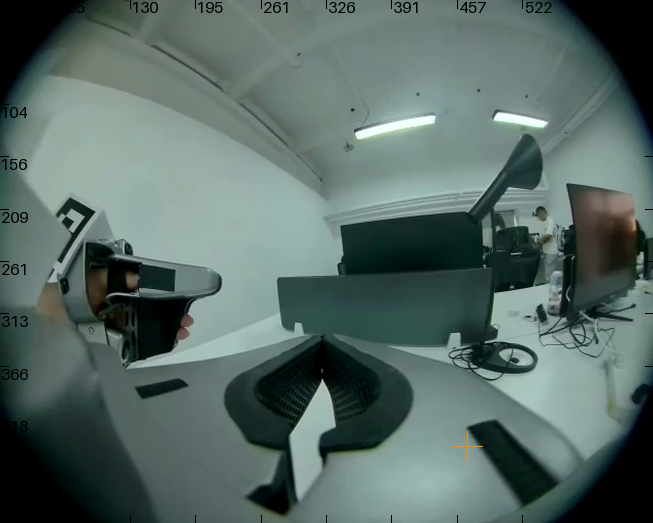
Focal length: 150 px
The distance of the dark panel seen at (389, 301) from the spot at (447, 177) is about 11 feet.
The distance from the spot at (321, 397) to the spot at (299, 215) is 8 feet.
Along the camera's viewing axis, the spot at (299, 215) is 8 feet out.
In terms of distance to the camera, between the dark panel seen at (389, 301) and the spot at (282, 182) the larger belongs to the spot at (282, 182).
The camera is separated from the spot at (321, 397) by 1 foot.
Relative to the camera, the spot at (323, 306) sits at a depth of 2 feet.
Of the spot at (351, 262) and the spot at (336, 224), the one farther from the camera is the spot at (336, 224).
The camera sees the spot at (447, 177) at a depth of 8 feet.
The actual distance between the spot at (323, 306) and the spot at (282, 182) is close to 7 feet.
